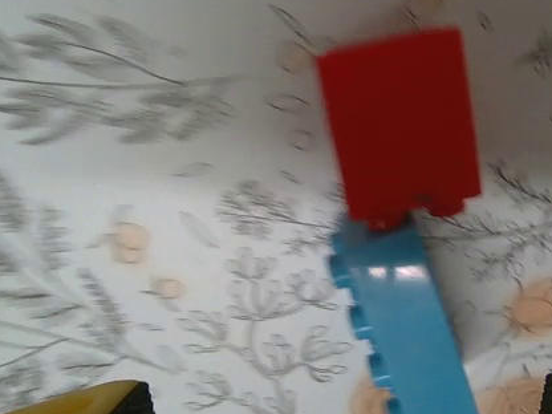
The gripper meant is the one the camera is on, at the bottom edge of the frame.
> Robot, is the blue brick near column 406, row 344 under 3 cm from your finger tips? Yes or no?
No.
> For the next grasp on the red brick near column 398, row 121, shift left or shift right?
Right.
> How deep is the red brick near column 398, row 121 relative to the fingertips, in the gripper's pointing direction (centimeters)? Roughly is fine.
Around 4 cm.
